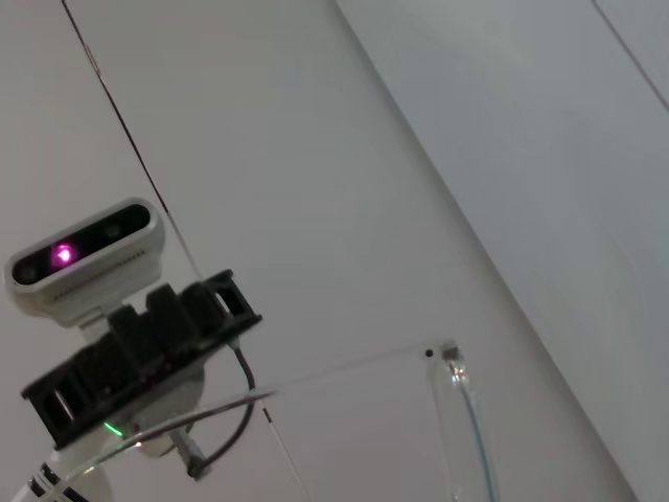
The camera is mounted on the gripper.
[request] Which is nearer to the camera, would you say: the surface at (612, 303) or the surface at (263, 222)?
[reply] surface at (612, 303)
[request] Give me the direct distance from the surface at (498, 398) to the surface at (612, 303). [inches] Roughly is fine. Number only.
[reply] 8
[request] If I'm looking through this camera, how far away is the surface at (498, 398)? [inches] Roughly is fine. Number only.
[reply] 31
